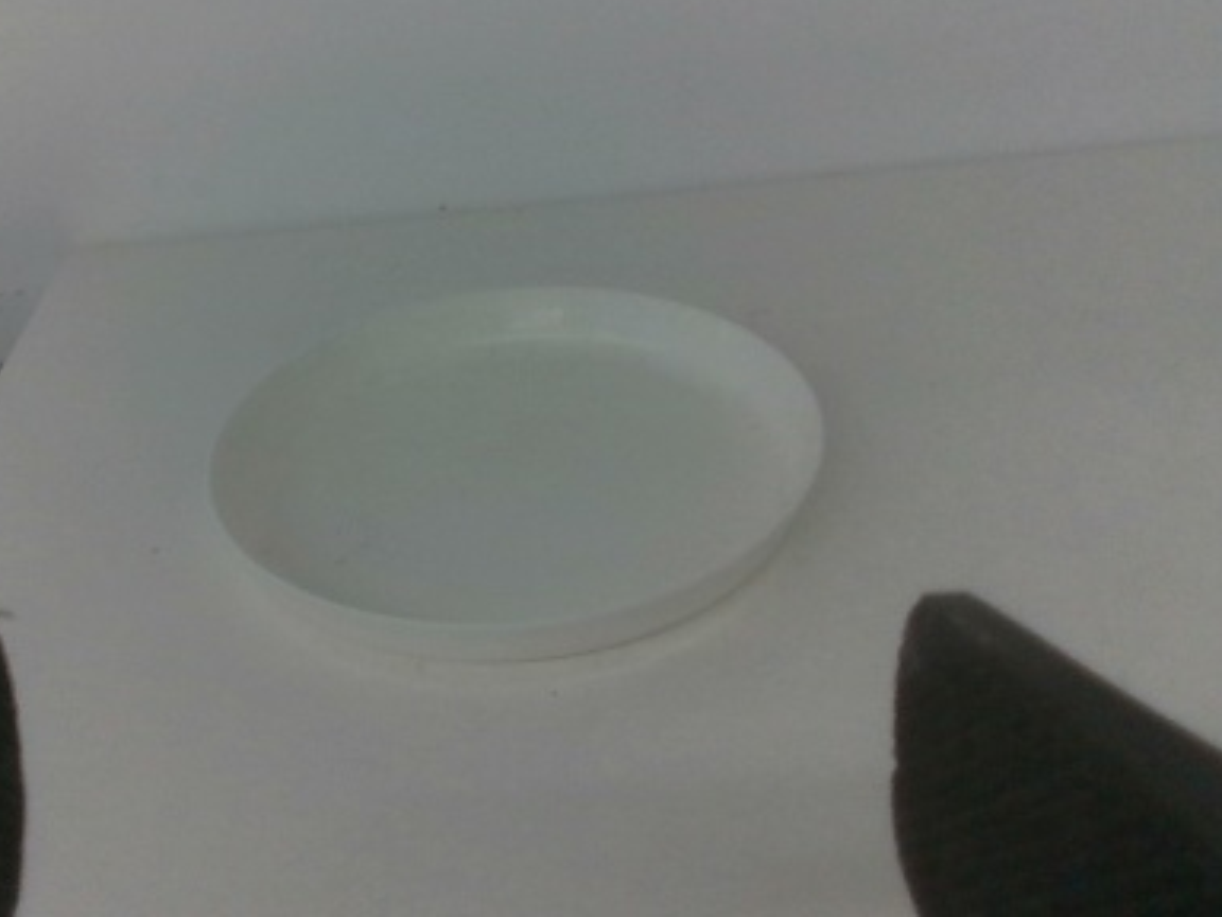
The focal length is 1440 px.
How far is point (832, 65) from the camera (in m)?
0.592
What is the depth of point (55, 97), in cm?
60.8
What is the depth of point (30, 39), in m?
0.595
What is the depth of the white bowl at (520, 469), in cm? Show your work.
Real span ≈ 18.0 cm
Edge pixels: (211, 474), (816, 474)
Apparent span = 816 − 211 = 605 px
Distance = focal length × real span ÷ apparent span = 1440 × 18.0 ÷ 605 = 42.8 cm
